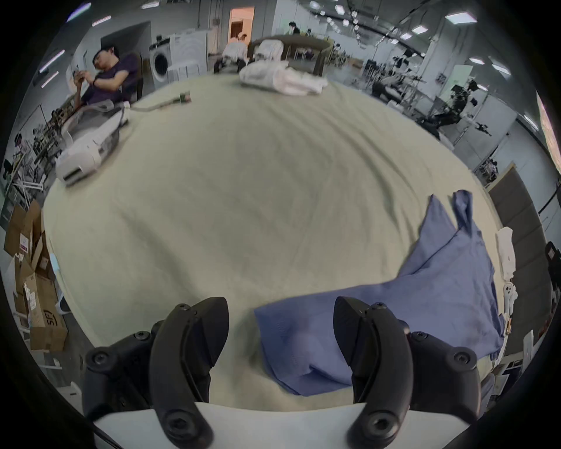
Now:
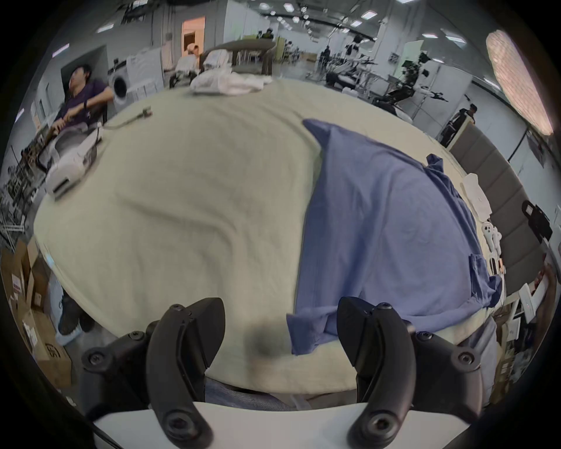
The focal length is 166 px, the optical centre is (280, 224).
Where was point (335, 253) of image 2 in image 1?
hidden
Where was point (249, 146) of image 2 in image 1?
[314, 176]
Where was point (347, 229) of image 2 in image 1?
[408, 310]
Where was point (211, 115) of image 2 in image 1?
[264, 117]
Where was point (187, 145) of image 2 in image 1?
[232, 156]
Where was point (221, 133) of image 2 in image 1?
[277, 146]
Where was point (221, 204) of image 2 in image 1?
[278, 269]
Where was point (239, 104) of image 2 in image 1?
[297, 108]
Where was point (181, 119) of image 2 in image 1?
[224, 114]
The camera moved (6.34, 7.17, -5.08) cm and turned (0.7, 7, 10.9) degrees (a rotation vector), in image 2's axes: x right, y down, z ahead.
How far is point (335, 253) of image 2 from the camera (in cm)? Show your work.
In image 1: hidden, so can't triangulate
Depth: about 19.3 cm
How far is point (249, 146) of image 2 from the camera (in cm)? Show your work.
In image 1: (314, 176)
Lens distortion: too large to triangulate
Depth: about 27.3 cm
